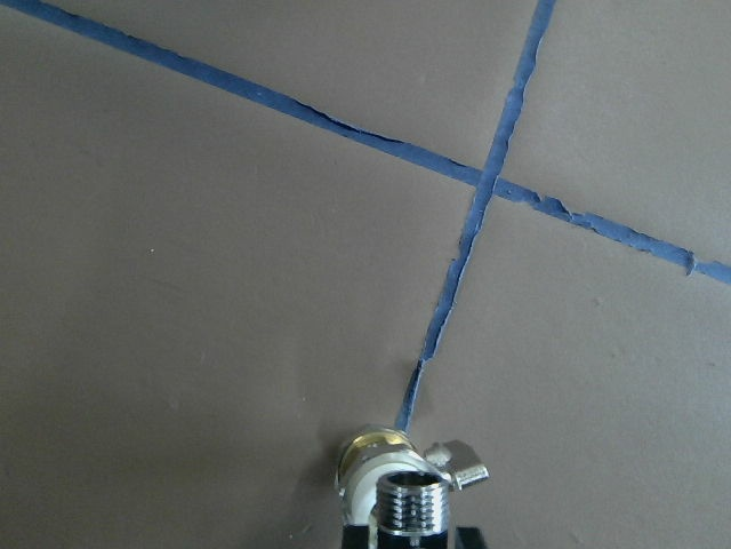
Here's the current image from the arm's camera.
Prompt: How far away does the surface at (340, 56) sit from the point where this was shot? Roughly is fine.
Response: It's about 30 centimeters away.

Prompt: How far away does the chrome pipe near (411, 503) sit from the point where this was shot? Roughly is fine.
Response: It's about 15 centimeters away.

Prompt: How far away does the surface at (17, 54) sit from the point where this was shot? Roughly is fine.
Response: It's about 28 centimeters away.

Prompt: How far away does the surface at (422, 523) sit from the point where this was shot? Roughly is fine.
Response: It's about 15 centimeters away.

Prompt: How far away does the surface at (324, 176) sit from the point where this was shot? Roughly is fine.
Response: It's about 29 centimeters away.

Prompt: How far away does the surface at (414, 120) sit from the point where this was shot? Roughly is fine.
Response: It's about 30 centimeters away.

